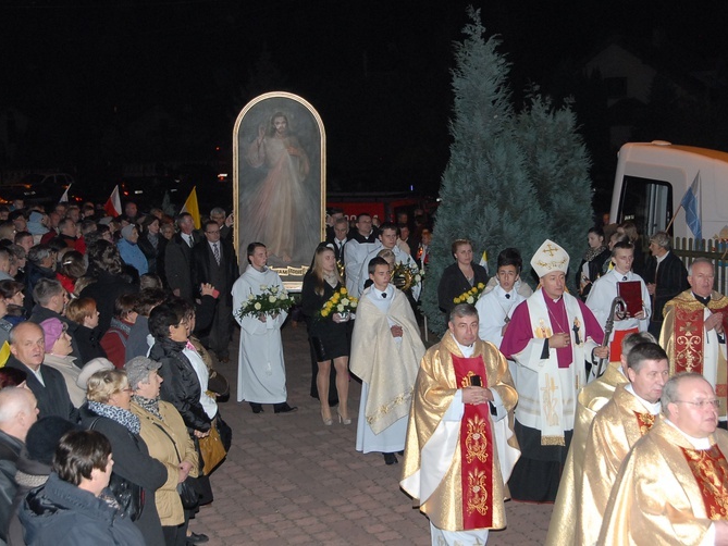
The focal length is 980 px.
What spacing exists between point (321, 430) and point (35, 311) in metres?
3.72

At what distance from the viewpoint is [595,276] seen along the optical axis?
497 inches

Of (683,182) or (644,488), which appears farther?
(683,182)

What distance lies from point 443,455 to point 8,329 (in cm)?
356

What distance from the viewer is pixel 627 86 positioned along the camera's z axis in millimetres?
50408

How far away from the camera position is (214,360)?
14.4 m

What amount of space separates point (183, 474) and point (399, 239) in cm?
911

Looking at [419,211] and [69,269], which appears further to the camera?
[419,211]

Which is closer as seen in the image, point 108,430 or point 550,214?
point 108,430

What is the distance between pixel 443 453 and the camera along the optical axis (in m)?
7.17

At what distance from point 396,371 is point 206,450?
2848 mm

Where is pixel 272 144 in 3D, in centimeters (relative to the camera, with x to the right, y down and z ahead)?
(-143, -202, 1539)

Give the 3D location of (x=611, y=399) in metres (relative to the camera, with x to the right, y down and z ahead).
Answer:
(1.47, 0.75, 5.82)

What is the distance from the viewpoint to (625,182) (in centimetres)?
1840

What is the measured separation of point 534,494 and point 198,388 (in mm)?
3318

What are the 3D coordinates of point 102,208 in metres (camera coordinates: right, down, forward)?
(-5.94, -1.47, 22.41)

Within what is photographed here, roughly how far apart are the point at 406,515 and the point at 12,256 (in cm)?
519

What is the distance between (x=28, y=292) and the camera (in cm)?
1071

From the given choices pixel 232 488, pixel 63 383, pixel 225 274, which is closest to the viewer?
pixel 63 383

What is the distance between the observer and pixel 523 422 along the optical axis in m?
8.56

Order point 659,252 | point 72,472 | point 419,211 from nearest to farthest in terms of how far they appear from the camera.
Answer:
point 72,472 → point 659,252 → point 419,211

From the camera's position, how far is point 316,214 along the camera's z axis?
15.8 metres

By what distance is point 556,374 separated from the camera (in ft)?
27.6
